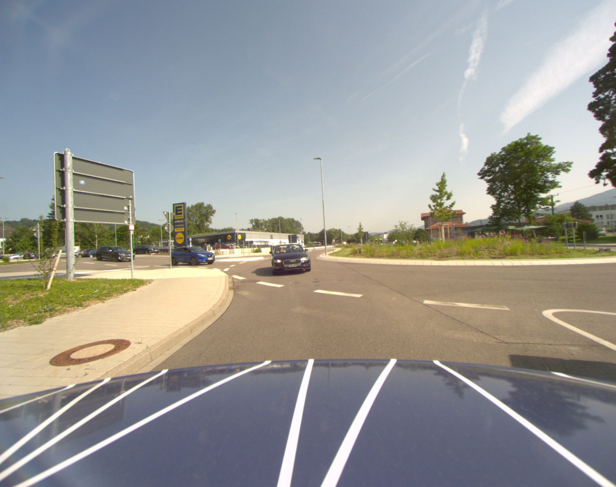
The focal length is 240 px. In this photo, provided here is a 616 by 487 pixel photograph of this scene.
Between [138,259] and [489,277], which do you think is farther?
[138,259]

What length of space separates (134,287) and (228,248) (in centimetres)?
4650

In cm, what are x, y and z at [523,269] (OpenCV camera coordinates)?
(876, 104, 980)

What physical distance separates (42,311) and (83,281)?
7.64m

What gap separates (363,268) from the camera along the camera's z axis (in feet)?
39.5

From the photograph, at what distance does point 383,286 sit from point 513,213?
3888cm

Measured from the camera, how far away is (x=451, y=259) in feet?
45.3

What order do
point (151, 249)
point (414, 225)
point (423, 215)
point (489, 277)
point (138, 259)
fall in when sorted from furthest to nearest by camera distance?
point (423, 215)
point (151, 249)
point (138, 259)
point (414, 225)
point (489, 277)

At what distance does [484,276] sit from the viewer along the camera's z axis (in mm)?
8627

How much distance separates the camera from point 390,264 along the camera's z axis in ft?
40.7

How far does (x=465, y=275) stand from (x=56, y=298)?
42.7ft

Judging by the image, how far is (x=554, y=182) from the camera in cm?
3417

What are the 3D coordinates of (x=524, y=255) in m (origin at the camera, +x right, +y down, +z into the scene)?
(12.05, 0.67, 13.39)

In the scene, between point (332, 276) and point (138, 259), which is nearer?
point (332, 276)

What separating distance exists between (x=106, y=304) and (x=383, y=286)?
25.4 feet

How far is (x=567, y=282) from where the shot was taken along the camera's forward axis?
7201 mm

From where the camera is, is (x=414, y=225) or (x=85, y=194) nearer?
(x=85, y=194)

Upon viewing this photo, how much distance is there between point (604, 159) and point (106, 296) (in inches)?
2003

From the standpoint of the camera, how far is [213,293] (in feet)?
25.8

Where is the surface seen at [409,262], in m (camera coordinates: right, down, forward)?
(5.17, 0.97, 12.36)

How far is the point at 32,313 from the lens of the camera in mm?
5427

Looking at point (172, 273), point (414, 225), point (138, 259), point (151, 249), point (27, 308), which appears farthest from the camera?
point (151, 249)

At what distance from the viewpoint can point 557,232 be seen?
35.6 meters
